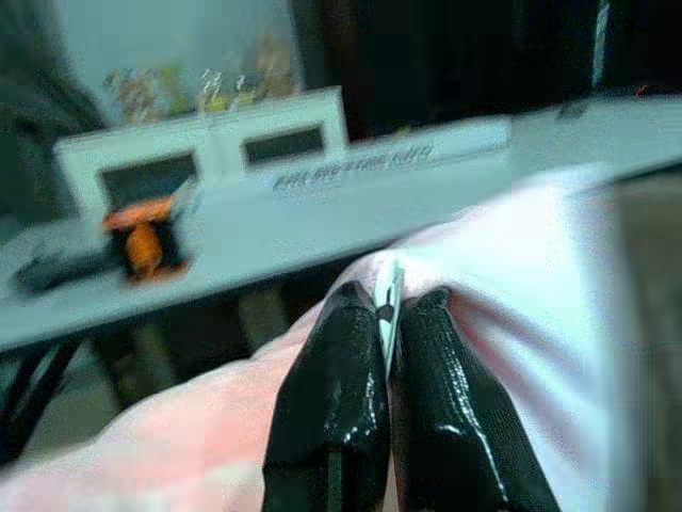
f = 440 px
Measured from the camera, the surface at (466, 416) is 0.06 metres away.
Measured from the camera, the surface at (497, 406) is 0.06 metres away.
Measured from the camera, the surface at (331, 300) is 0.09 metres away.
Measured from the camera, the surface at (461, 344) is 0.07 metres away.
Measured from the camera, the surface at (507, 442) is 0.06 metres away.
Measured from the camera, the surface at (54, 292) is 0.54 metres away.
